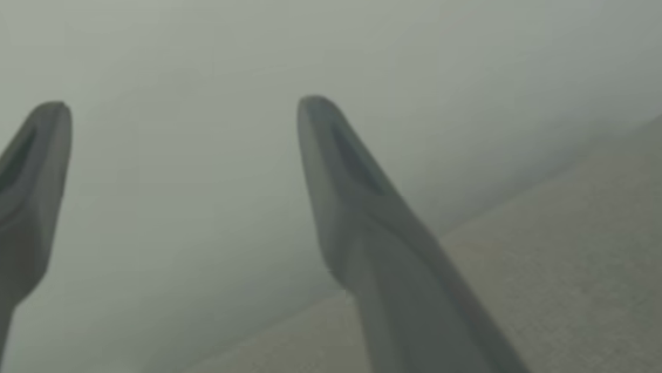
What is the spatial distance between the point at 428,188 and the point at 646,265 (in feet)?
0.947

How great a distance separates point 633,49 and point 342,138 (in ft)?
2.430

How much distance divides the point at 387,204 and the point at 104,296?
50.6cm

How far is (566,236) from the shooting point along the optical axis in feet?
1.418

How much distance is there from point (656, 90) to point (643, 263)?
0.487m

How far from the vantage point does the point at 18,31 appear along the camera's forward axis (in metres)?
0.355

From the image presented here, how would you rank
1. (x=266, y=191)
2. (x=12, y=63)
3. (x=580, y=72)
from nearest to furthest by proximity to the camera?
1. (x=12, y=63)
2. (x=266, y=191)
3. (x=580, y=72)

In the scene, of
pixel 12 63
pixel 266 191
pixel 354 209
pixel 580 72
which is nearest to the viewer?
pixel 354 209

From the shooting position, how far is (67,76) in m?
0.392

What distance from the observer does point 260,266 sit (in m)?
0.611

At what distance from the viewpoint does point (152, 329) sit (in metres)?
0.583

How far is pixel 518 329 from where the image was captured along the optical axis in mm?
375

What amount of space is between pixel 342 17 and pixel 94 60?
215mm

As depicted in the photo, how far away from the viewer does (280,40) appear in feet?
1.545

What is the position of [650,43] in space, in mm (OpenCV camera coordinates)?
(379, -173, 743)

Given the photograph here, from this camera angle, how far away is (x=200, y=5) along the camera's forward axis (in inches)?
16.33

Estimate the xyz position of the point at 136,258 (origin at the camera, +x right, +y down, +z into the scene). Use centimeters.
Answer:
(-17.7, 6.7, 52.3)

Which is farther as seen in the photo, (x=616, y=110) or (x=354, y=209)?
(x=616, y=110)

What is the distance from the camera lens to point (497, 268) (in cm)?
41.6

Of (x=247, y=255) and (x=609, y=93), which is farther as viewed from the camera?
(x=609, y=93)

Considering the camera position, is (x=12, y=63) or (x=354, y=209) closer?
(x=354, y=209)

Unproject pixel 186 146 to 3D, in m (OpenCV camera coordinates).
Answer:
(-0.122, -0.033, 0.483)
